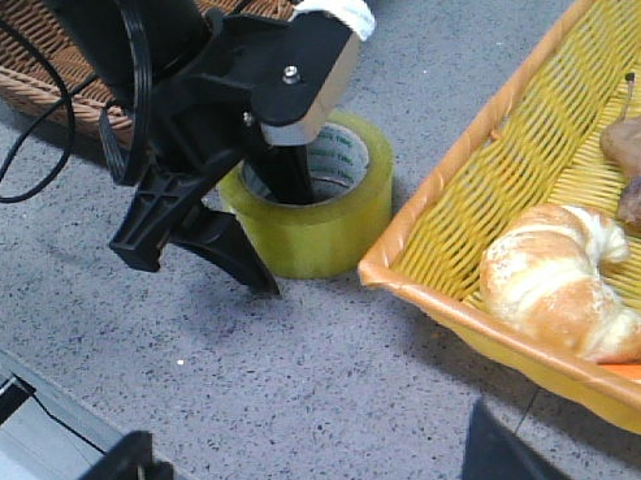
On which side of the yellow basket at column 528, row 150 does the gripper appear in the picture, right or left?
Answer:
Left
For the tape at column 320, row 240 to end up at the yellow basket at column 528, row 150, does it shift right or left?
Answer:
Right
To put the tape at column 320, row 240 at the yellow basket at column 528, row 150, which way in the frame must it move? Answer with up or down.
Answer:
Up
